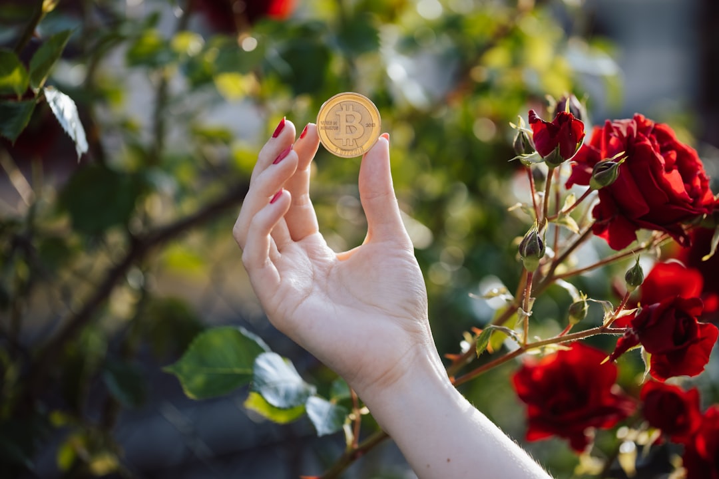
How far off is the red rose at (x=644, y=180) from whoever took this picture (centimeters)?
The depth is 57.0 cm.
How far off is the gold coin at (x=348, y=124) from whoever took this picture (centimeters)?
The depth is 63.6 cm.
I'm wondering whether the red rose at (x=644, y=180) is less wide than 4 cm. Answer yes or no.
no
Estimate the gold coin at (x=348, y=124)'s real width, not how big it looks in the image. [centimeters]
Close to 4.2 cm.
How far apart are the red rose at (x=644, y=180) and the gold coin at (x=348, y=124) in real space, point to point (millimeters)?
Close to 189 mm.
